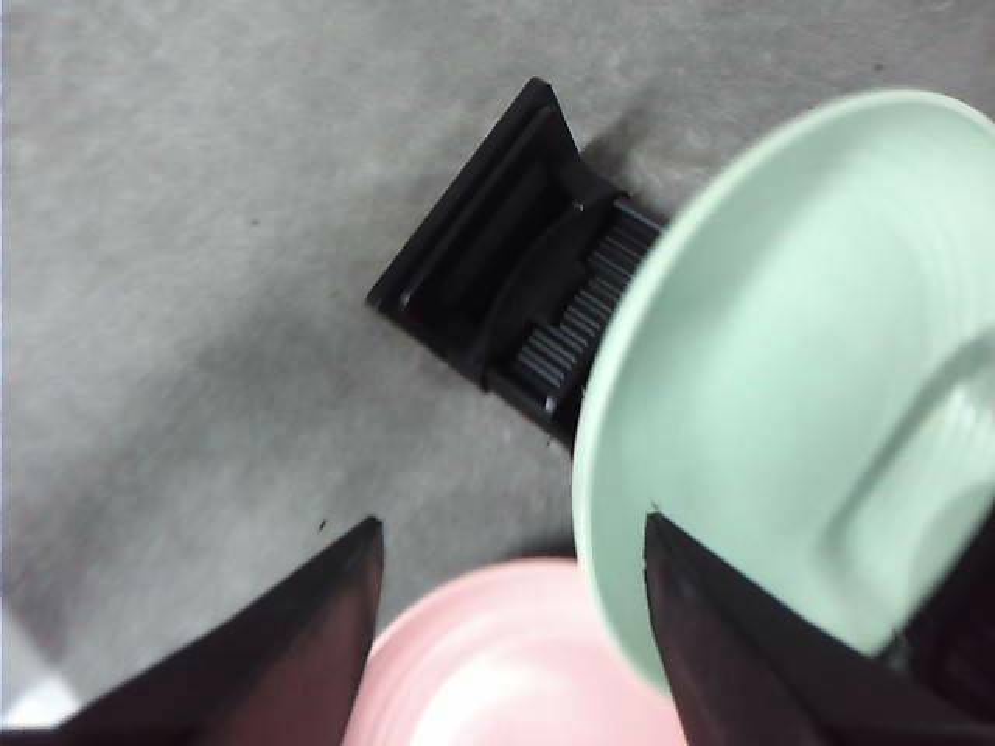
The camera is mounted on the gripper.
To reach the green plate seen at (x=789, y=397), the hand has to go right.
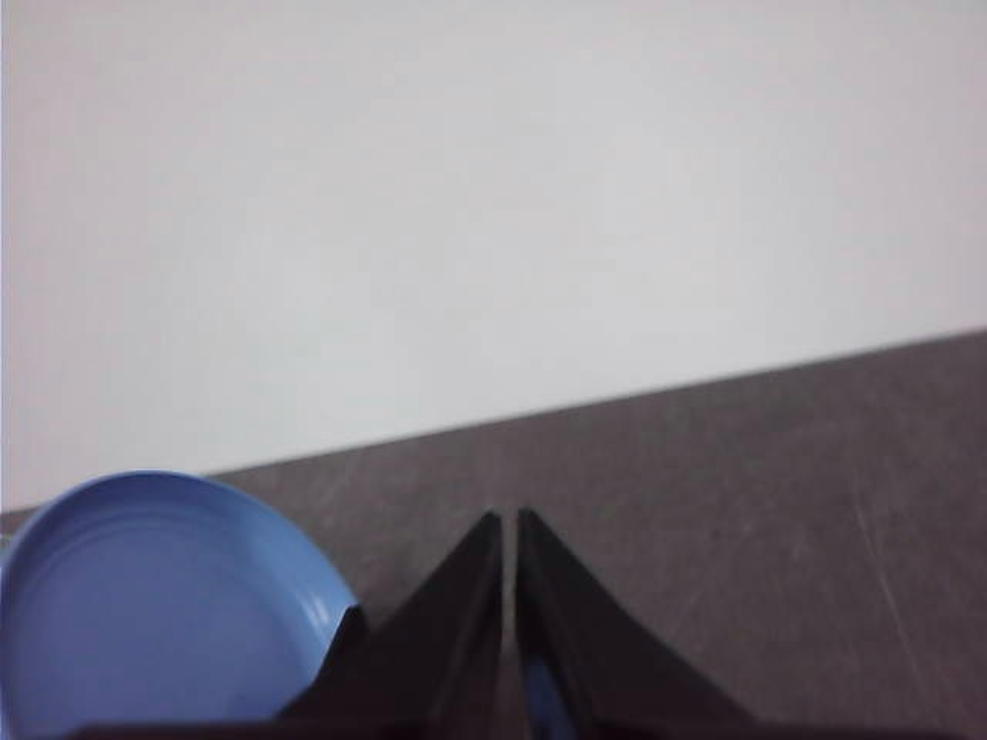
To reach the blue plate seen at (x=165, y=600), the hand has to go left.
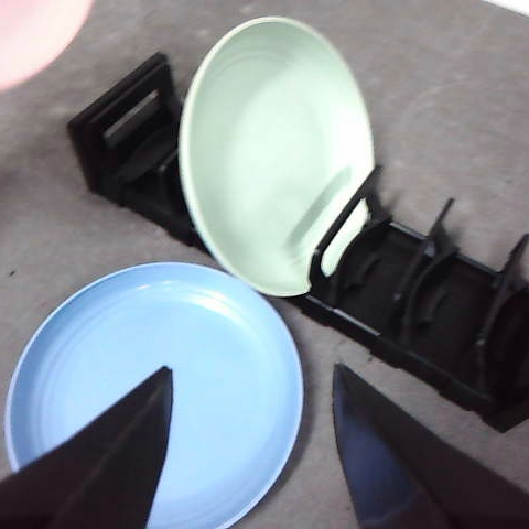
To reach the rack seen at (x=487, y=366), the hand has to go right.
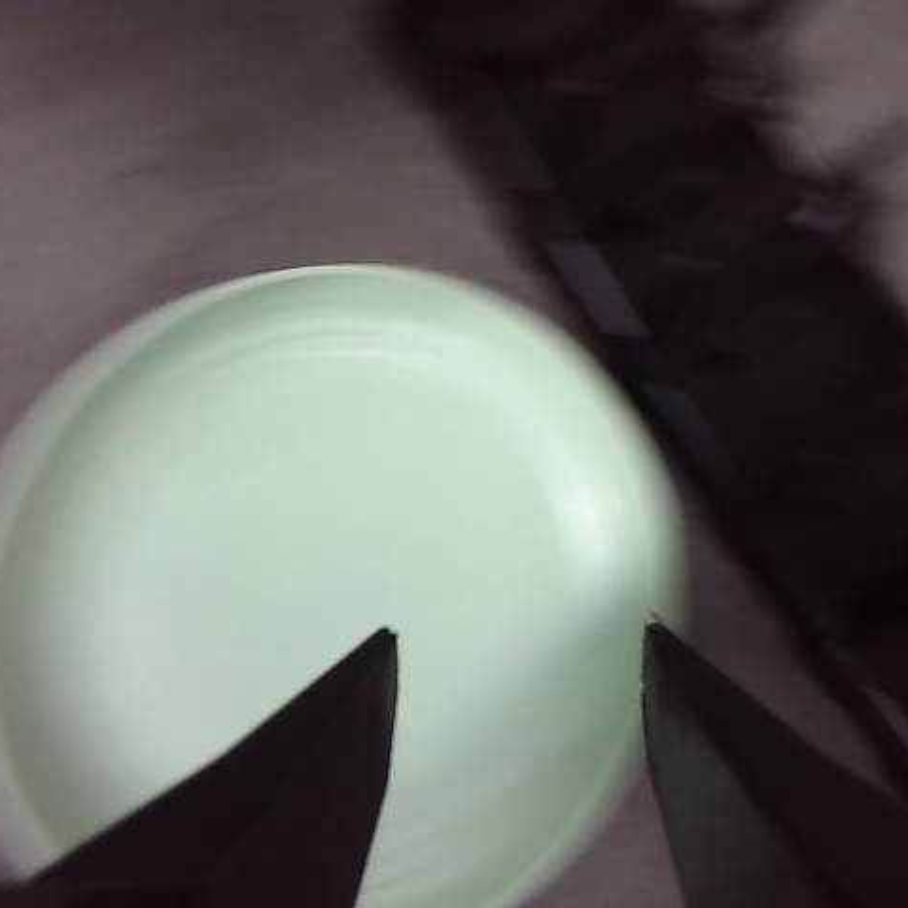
To reach the green plate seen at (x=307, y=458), the hand has to go left.
